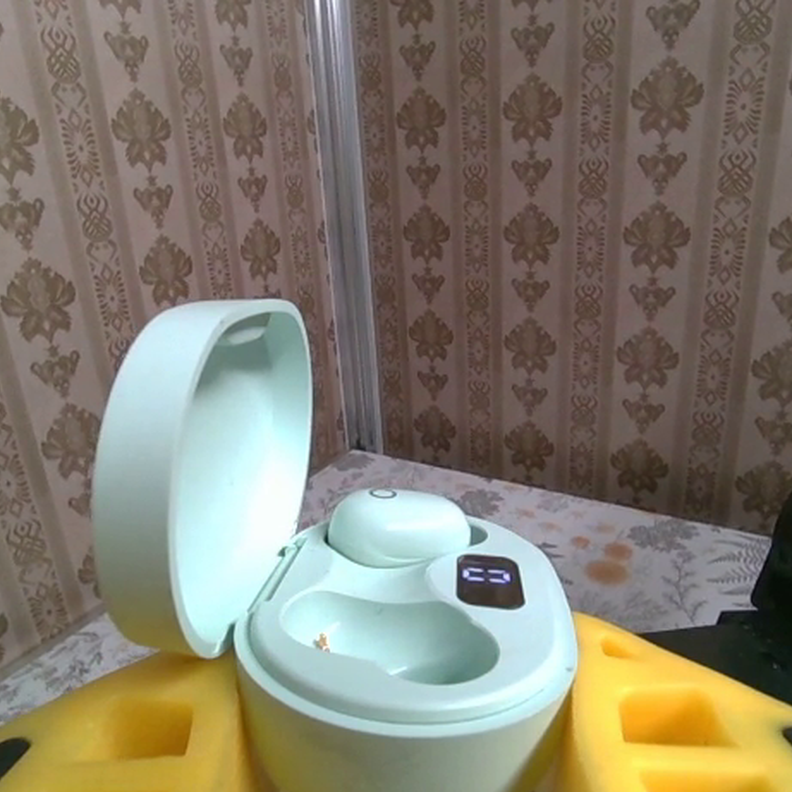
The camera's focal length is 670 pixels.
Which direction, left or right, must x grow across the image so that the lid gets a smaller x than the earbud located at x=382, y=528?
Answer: right
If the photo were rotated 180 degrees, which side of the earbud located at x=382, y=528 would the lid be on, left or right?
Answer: right
